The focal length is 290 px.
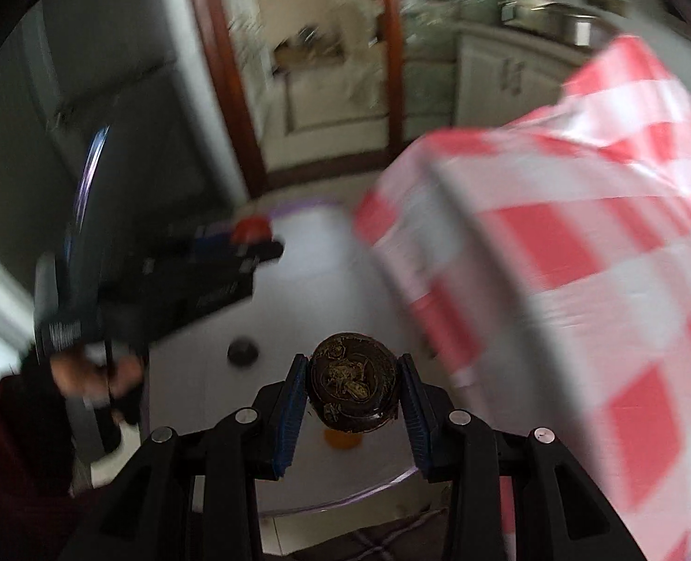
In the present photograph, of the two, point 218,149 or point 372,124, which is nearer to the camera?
point 218,149

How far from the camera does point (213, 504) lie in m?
0.042

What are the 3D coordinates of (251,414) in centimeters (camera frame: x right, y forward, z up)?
(-2.8, 7.5, -3.9)

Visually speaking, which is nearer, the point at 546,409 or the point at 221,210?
the point at 546,409

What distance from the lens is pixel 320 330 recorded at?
363 millimetres

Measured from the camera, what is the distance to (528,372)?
10.9cm

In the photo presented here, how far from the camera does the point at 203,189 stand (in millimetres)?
1303

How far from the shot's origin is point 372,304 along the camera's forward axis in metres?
0.357

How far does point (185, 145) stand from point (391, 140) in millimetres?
1035

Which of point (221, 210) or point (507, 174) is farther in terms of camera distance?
point (221, 210)

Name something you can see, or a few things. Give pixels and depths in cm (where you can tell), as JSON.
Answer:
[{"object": "white tabletop", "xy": [314, 300], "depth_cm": 39.2}, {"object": "dark red sleeve", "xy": [7, 449]}, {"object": "tomato", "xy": [251, 229], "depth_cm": 20.7}, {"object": "dark brown round fruit", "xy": [354, 386], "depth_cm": 10.1}, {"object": "checked cloth", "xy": [584, 263], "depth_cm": 11.4}]

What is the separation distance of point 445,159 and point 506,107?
37.17 inches

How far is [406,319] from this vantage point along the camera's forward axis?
0.817 ft

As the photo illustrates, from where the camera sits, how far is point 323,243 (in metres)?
0.387

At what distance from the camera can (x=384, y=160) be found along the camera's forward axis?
1.499 meters

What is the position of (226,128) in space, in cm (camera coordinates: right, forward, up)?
(-55.8, 112.9, 71.6)

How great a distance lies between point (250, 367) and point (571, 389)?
0.339 meters

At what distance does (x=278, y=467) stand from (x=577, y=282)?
0.488 ft
